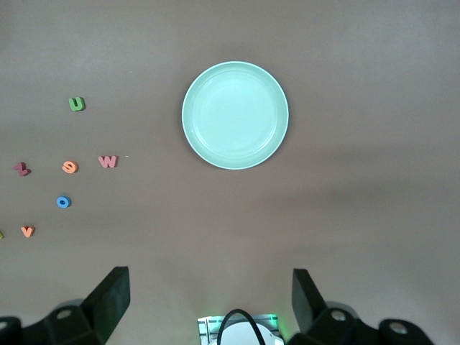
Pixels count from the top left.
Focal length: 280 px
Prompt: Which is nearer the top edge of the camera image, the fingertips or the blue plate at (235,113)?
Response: the blue plate at (235,113)

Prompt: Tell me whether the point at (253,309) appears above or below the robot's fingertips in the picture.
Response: below

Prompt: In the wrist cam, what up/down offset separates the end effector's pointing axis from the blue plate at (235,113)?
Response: up: 132 mm

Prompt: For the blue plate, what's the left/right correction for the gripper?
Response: right: 21 mm

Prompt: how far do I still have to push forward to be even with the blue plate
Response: around 390 mm

